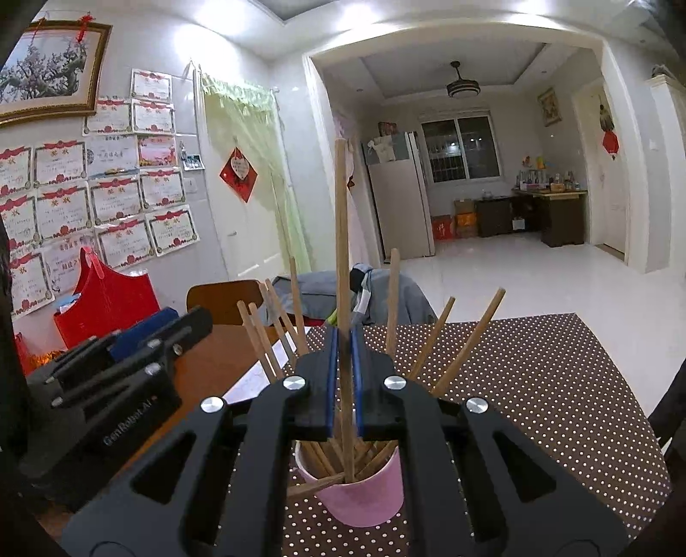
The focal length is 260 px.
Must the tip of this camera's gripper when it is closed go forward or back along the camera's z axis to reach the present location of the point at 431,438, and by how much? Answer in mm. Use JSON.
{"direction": "back", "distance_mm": 75}

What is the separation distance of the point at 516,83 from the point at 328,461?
483.5 centimetres

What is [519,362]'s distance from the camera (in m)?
0.319

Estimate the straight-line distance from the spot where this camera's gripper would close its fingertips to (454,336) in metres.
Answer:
0.380

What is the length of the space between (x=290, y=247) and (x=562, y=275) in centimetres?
255.3

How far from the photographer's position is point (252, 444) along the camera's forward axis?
5.2cm

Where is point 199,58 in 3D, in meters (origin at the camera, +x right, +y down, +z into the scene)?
(-0.907, -1.310, 1.108)

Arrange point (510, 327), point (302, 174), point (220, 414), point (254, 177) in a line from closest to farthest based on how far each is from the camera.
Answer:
point (220, 414) → point (510, 327) → point (254, 177) → point (302, 174)

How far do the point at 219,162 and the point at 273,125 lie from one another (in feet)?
2.231

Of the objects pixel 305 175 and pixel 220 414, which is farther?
pixel 305 175

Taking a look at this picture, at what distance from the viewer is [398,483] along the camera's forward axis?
15.5 centimetres

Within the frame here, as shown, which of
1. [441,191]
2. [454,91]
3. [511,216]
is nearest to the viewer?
[454,91]

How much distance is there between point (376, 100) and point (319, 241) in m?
2.802

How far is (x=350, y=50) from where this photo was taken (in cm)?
178.7

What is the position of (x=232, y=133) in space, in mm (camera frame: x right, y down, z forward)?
(-770, -923, 1583)

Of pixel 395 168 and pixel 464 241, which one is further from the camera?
pixel 464 241

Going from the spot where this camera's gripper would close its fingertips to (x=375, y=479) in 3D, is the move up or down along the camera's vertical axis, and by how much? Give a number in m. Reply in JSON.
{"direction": "down", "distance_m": 0.107}

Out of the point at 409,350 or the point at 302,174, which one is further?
the point at 302,174

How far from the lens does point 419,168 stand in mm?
3145

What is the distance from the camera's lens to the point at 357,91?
3131mm

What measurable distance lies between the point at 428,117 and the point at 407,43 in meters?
2.272

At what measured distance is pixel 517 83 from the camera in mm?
2717

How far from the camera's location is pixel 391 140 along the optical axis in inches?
123.47

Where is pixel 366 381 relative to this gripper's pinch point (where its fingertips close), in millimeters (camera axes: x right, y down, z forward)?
(7, 3, -46)

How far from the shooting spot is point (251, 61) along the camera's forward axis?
5.360 feet

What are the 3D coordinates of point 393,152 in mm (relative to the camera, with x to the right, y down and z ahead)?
(668, -1446, 3174)

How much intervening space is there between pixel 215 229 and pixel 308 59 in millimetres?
1725
